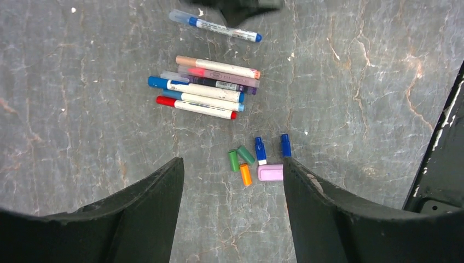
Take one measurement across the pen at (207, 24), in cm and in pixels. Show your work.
Real size ≈ 13.8 cm
Opposite edges: (169, 13), (260, 40)
Apparent size = √((260 - 169)² + (40 - 13)²) = 95 px
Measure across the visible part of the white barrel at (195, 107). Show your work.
Real size ≈ 8.6 cm
Opposite edges: (174, 103), (231, 115)
Apparent size = √((231 - 174)² + (115 - 103)²) = 58 px
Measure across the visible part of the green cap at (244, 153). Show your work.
Real size ≈ 3.0 cm
Opposite edges: (238, 148), (253, 162)
Apparent size = √((253 - 238)² + (162 - 148)²) = 21 px
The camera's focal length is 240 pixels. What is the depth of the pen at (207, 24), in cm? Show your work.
Distance = focal length · real size / apparent size = 240 · 13.8 / 95 = 34.9 cm
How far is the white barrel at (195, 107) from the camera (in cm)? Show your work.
Distance = focal length · real size / apparent size = 240 · 8.6 / 58 = 35.6 cm
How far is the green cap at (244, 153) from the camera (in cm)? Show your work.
Distance = focal length · real size / apparent size = 240 · 3.0 / 21 = 34.3 cm
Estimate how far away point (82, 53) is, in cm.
36.9
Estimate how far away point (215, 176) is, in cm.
36.8
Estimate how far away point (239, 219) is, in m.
0.373
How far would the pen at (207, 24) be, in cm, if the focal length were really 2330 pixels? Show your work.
Distance = focal length · real size / apparent size = 2330 · 13.8 / 95 = 338.5 cm
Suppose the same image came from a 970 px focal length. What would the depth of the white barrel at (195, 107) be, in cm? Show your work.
Distance = focal length · real size / apparent size = 970 · 8.6 / 58 = 143.8 cm
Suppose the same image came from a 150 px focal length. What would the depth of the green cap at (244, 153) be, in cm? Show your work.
Distance = focal length · real size / apparent size = 150 · 3.0 / 21 = 21.4 cm
